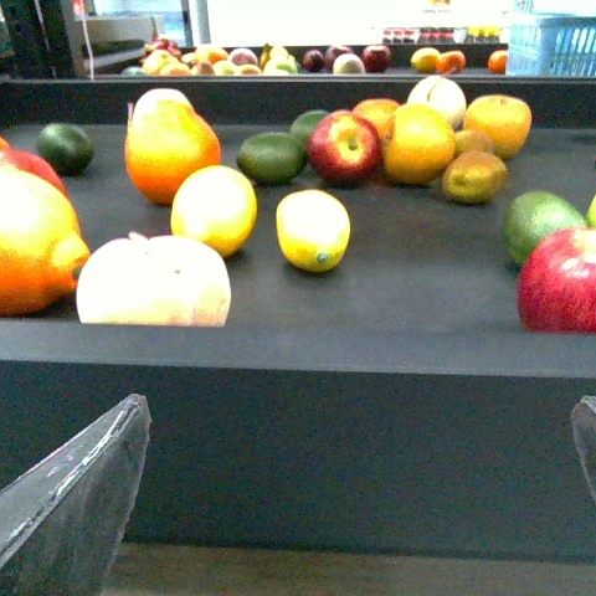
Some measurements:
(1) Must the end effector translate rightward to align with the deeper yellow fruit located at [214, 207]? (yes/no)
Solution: no
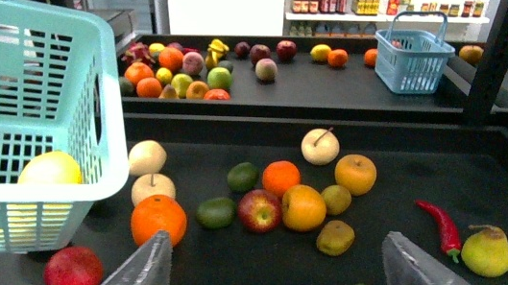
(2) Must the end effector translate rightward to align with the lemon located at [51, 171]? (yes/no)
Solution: no
